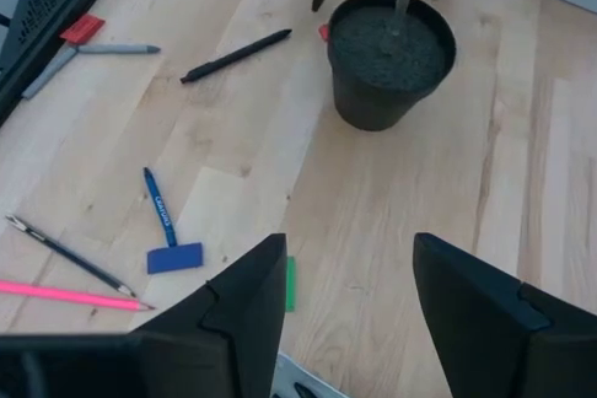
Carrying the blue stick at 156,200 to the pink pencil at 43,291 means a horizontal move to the left in the frame.
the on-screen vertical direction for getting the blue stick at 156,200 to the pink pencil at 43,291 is down
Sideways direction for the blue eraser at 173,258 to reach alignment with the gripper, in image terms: right.
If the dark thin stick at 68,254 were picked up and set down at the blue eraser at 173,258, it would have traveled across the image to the right.
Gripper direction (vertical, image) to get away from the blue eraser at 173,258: up.
